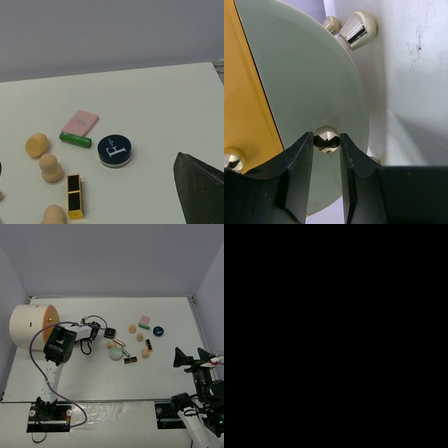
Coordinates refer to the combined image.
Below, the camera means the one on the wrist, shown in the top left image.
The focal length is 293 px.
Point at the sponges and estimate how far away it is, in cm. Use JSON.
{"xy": [52, 222], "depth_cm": 43.7}
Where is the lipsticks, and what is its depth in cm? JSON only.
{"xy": [73, 196], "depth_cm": 48.0}
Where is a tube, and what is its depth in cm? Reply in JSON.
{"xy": [74, 138], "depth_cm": 59.1}
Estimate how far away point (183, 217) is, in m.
0.447
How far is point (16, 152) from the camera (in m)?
0.608
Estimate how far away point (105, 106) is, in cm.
67.5
